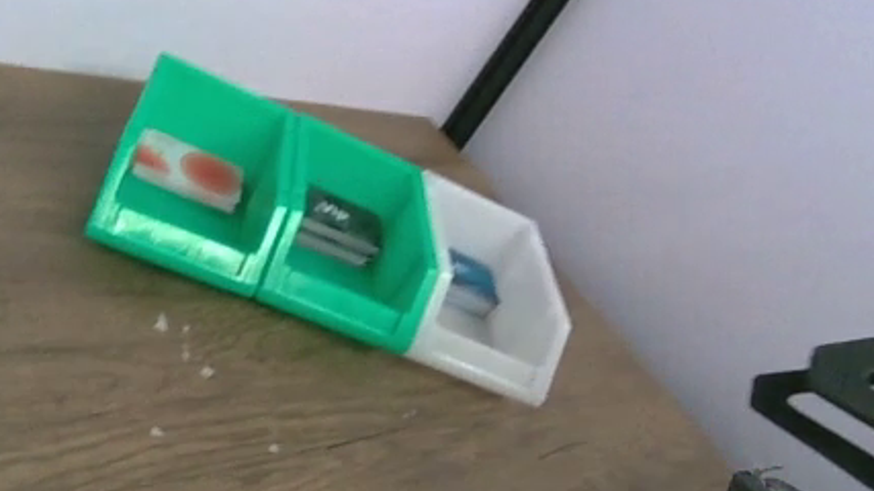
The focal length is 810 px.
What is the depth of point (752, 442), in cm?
77.7
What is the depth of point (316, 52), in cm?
83.3
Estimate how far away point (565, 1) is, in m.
0.92
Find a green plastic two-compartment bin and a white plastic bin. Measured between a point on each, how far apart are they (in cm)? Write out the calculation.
Green plastic two-compartment bin: at (213, 246), depth ~ 54.5 cm
White plastic bin: at (527, 354), depth ~ 64.1 cm
Gap across the image ~ 25.1 cm
Depth gap = 64.1 - 54.5 = 9.6 cm
Distance = sqrt(gap across the image**2 + depth gap**2) = sqrt(25.1**2 + 9.6**2) = 26.9 cm
